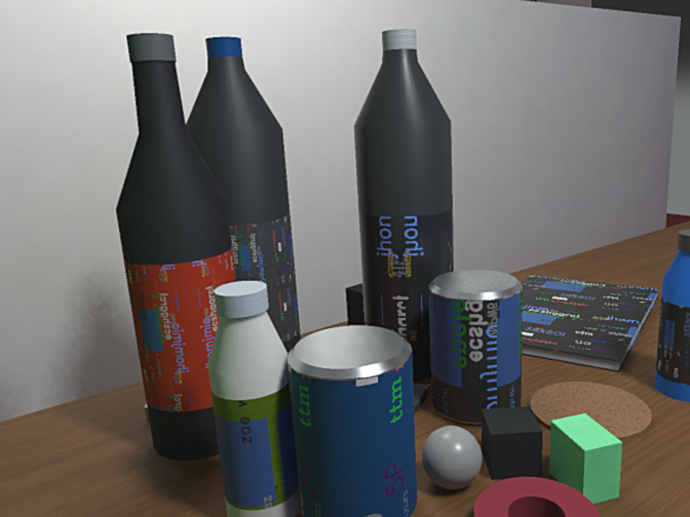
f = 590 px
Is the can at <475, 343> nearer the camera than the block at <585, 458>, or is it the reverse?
the block

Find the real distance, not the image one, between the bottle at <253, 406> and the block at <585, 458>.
202 mm

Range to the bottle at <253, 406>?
344 mm

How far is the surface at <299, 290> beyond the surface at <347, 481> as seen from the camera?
739 mm

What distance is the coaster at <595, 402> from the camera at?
472 mm

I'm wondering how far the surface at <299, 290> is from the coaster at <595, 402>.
668 mm

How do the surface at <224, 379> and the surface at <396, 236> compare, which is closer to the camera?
the surface at <224, 379>

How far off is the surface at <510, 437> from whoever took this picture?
384 mm

